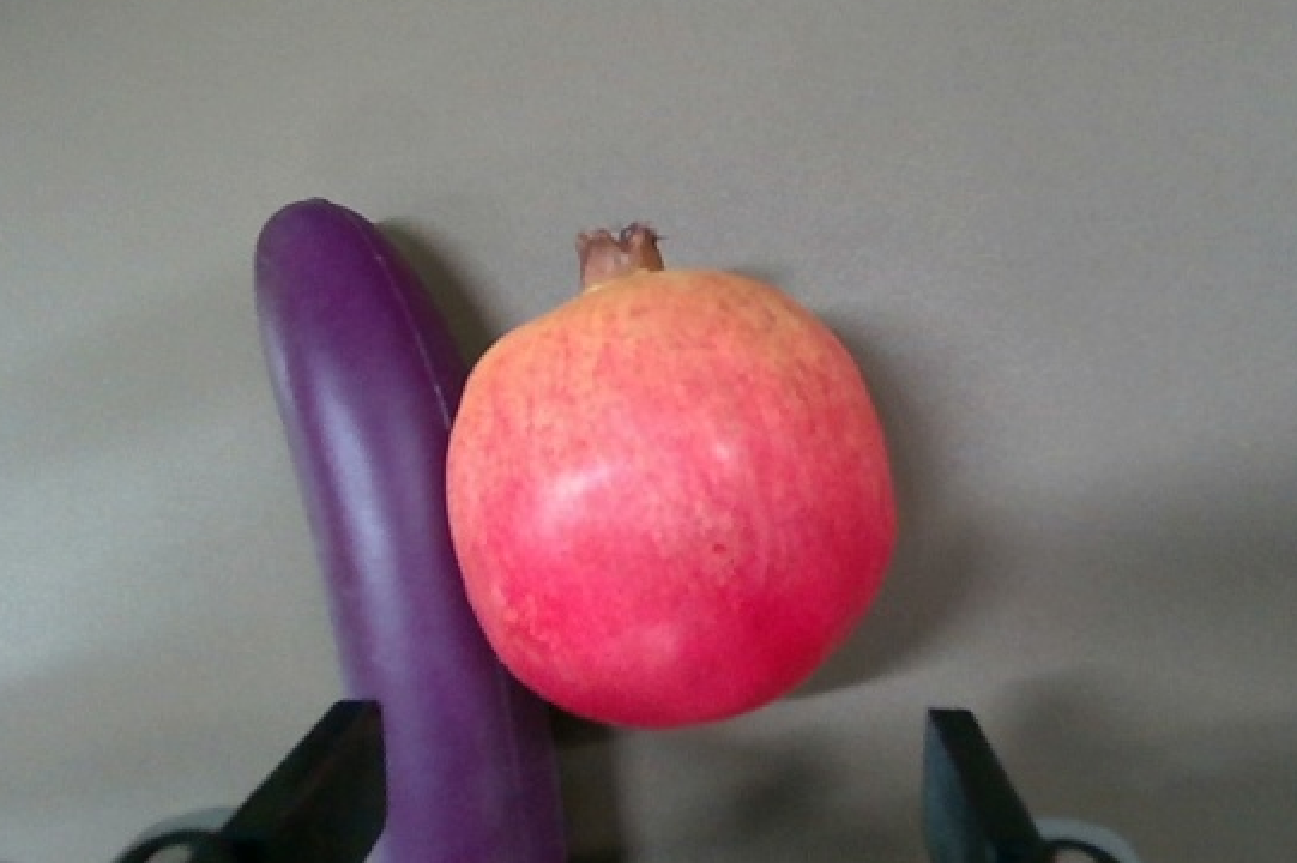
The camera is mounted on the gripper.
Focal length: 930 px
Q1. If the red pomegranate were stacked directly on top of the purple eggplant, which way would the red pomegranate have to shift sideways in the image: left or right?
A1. Left

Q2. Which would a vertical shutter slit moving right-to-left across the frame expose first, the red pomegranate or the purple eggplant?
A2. The red pomegranate

